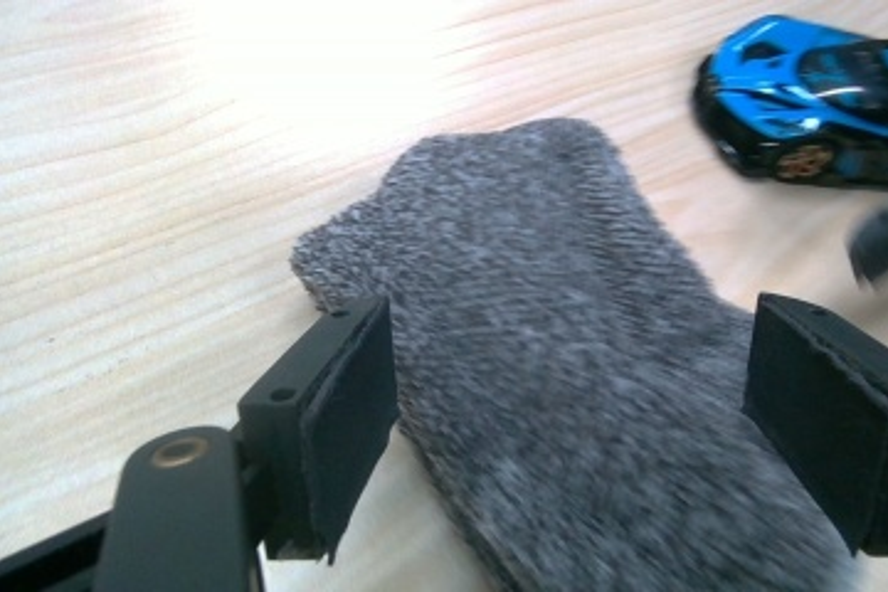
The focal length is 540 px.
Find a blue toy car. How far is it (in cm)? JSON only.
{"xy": [830, 107], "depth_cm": 19.1}
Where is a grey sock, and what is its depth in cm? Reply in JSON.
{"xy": [617, 487], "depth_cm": 10.1}
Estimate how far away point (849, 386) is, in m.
0.068
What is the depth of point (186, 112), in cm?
17.1
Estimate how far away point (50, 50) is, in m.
0.172
